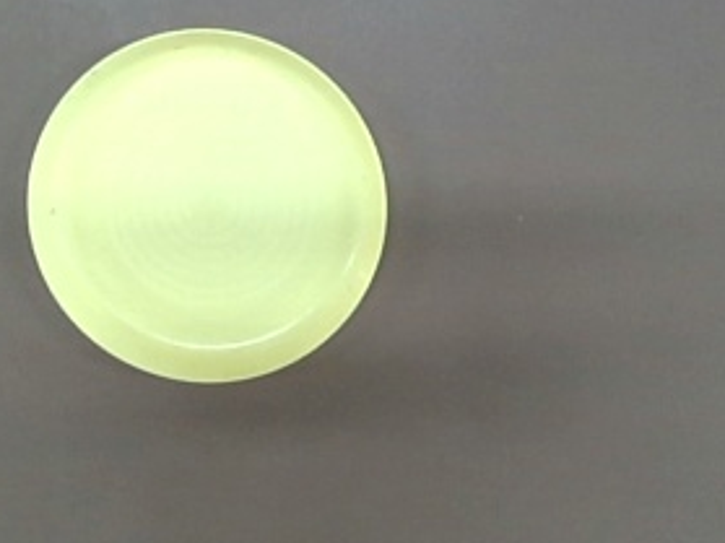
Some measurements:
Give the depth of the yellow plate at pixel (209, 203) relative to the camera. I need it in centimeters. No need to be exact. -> I'd say 53 centimeters.
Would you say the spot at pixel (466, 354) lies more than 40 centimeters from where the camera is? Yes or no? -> yes
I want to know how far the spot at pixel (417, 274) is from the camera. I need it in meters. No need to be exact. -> Around 0.55 meters.
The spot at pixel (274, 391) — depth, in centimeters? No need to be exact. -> Maybe 55 centimeters.
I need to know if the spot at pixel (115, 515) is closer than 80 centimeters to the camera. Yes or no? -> yes
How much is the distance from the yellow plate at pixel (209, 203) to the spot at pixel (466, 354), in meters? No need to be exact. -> Just about 0.16 meters.
